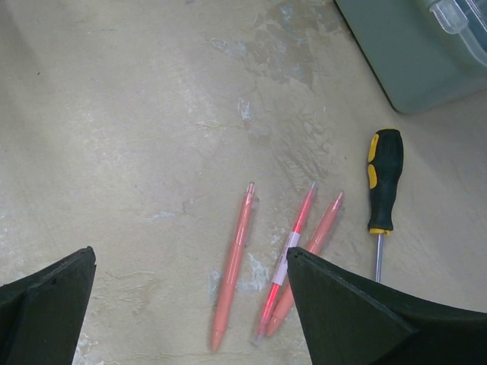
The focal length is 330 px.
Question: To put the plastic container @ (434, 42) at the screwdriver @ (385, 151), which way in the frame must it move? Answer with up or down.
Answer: down

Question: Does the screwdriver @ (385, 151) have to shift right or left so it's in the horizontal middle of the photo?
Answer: left

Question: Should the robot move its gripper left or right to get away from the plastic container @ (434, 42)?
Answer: left

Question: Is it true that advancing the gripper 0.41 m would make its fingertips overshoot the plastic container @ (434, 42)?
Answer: Yes

